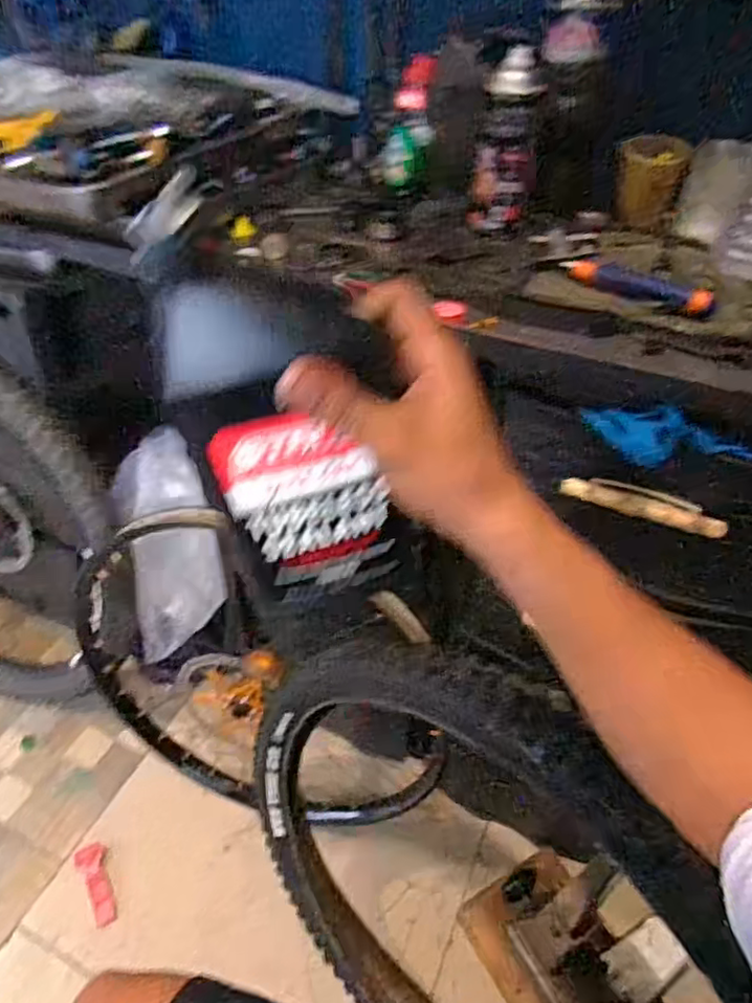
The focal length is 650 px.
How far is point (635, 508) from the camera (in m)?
0.586
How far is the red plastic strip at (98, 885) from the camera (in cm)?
101.8
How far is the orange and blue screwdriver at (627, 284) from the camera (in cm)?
64.2
